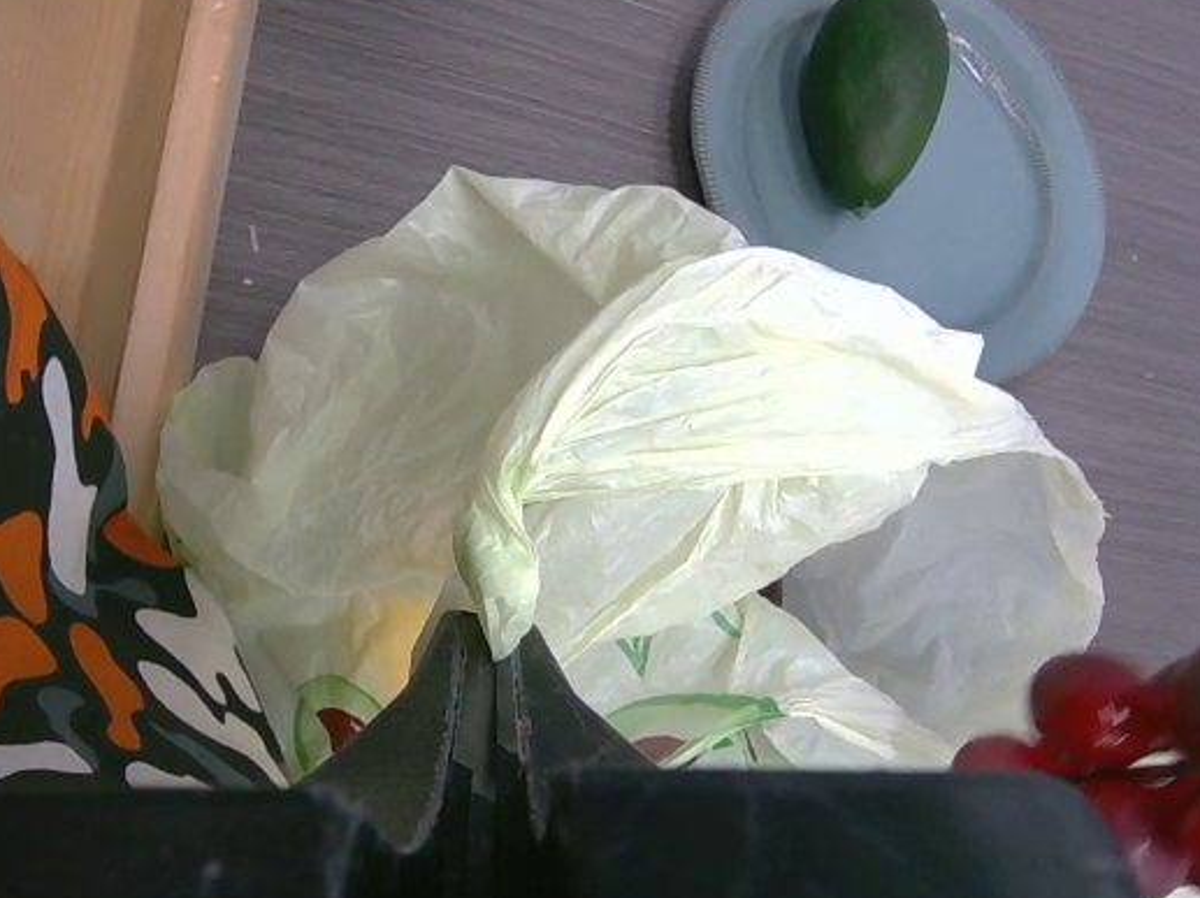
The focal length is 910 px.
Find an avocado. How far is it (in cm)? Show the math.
Position in the image: (871, 84)
Opposite edges: (804, 63), (936, 119)
Size in pixels = √((936 − 804)² + (119 − 63)²) = 143 px
Actual size ≈ 6.1 cm
Depth = focal length × actual size ÷ size in pixels = 910 × 6.1 ÷ 143 = 38.8 cm
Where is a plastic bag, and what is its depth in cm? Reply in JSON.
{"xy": [583, 402], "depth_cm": 14.5}
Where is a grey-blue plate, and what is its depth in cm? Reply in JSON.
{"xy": [989, 235], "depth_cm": 43.2}
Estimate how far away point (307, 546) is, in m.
0.238
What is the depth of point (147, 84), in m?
0.336
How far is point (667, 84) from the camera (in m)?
0.406
